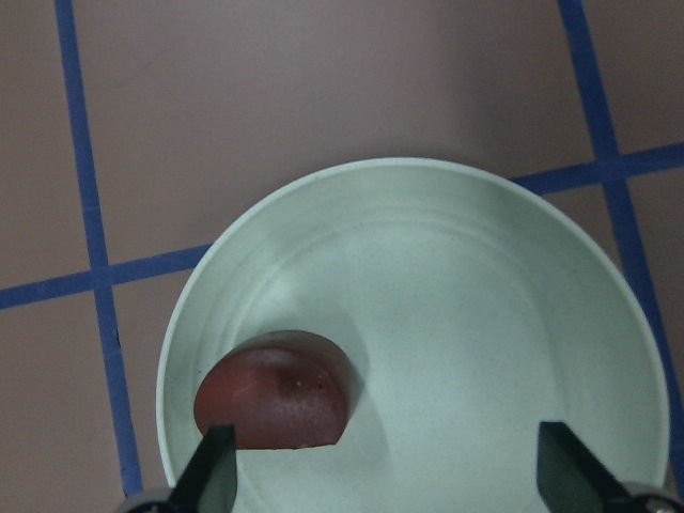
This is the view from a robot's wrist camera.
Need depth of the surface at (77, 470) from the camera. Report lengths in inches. I'd say 9.2 inches.
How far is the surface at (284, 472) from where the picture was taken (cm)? Looks like 21.7 centimetres.
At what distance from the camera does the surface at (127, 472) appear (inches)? The surface at (127, 472) sits about 9.1 inches away.
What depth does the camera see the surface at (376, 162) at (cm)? Approximately 19.6 centimetres.
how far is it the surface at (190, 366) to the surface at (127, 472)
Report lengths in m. My estimate is 0.067 metres.
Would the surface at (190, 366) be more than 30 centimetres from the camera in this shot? no
